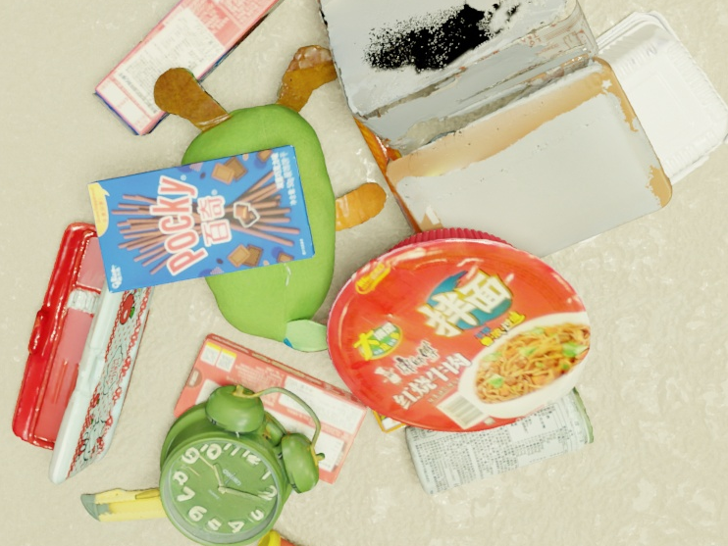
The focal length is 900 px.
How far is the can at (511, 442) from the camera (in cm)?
75.7
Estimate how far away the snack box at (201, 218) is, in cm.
67.0
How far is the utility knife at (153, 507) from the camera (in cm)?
79.6
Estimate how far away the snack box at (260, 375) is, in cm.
77.8
